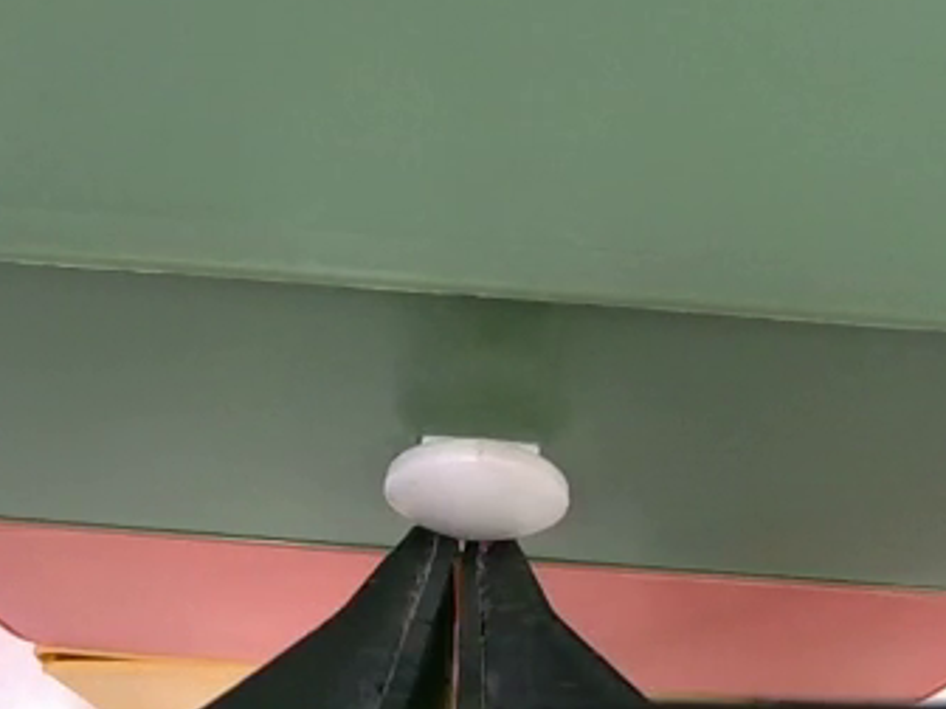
longest extent of the small white knob (inches) = 0.8
the green drawer depth estimate (inches) = 4.5
